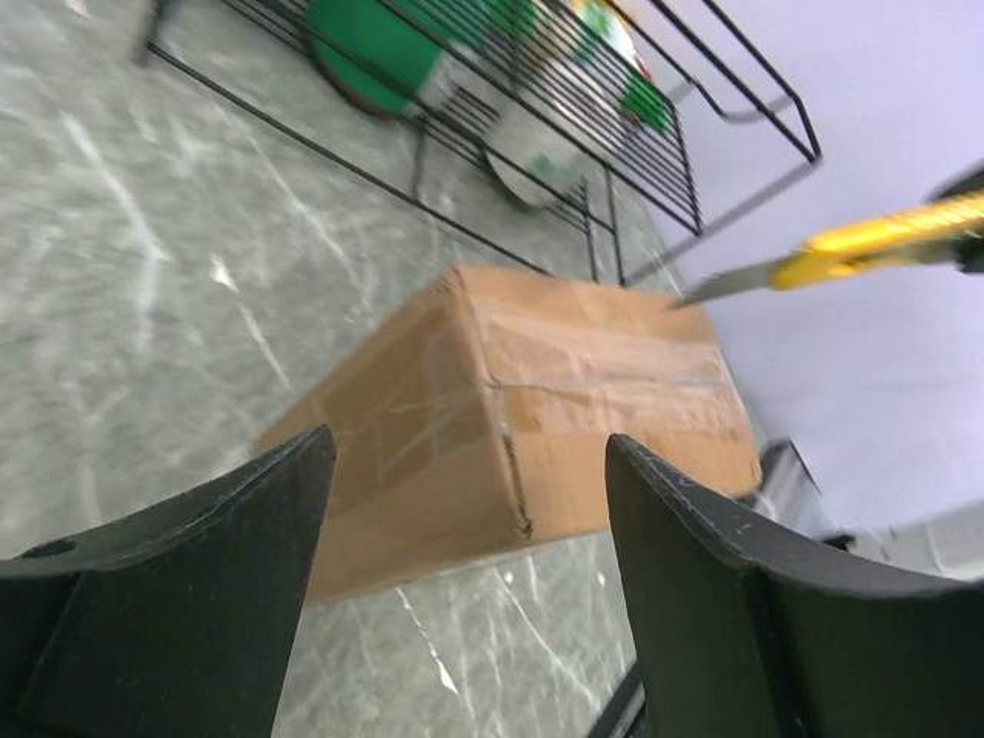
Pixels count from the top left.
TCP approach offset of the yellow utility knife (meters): 0.053
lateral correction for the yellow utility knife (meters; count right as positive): 0.128
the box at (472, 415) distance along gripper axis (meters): 0.034
